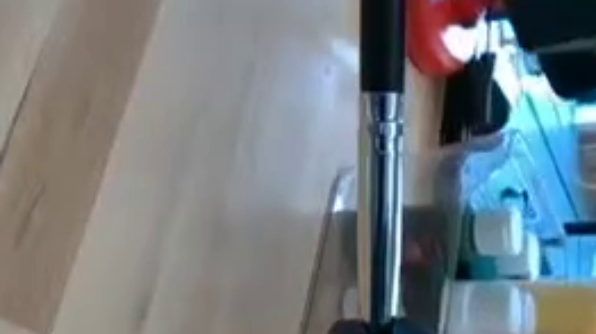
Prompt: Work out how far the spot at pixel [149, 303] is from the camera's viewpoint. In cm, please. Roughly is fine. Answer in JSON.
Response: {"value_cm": 30}

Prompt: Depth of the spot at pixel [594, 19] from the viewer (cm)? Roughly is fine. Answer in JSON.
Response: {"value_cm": 16}

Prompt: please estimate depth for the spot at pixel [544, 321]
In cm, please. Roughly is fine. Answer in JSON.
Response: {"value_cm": 43}

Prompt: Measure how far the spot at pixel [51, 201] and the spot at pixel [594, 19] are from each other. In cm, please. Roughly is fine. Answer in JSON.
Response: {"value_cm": 18}

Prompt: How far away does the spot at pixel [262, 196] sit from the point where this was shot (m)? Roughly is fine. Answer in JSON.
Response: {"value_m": 0.38}

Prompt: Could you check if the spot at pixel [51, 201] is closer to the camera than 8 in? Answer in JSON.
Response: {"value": false}

